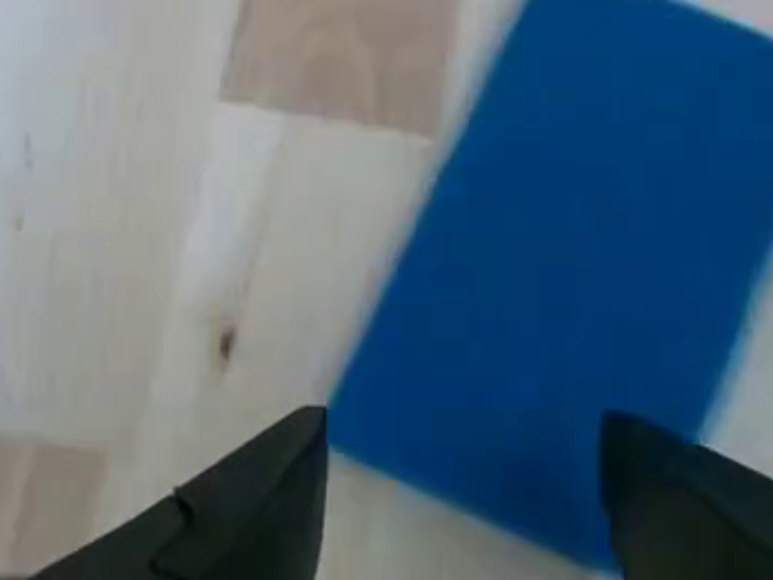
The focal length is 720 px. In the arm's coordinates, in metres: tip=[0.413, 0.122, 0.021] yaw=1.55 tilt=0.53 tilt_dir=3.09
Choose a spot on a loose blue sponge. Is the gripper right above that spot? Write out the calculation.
Loose blue sponge: pixel (585, 378)
Spot straight below the gripper: (451, 437)
Error right in the picture ≈ 0.025 m
Error up in the picture ≈ 0.011 m
Picture right, in the arm's axes = (cos(yaw), sin(yaw)) = (cos(1.55), sin(1.55)) = (0.021, 1.000)
Picture up, in the arm's axes = (-sin(yaw), cos(yaw)) = (-1.000, 0.021)
Move = error right * picture right + error up * picture up = 0.025 * (0.021, 1.000) + 0.011 * (-1.000, 0.021) = (-0.010, 0.025) m
Target = tip + move = (0.413, 0.122) + (-0.010, 0.025) = (0.403, 0.147) m
Distance to move = sqrt((-0.010)^2 + 0.025^2) = 0.027 m
Lined up (within 0.02 m)? 0.027 >= 0.02, so no
